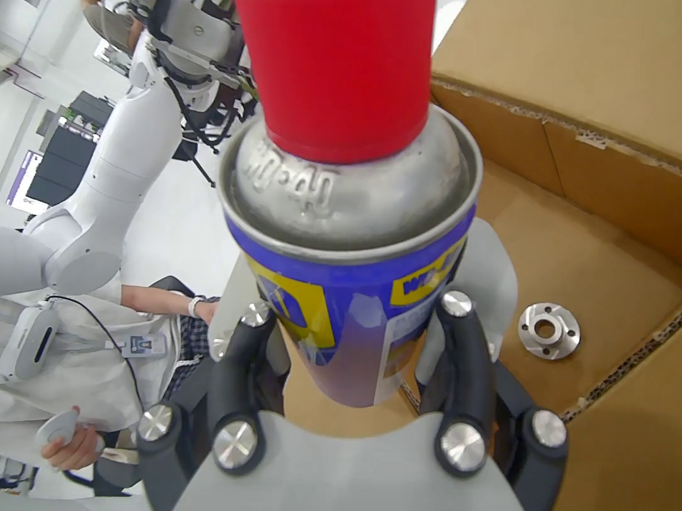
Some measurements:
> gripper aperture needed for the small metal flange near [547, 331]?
6.0 centimeters
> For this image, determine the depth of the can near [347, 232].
6.1 centimeters
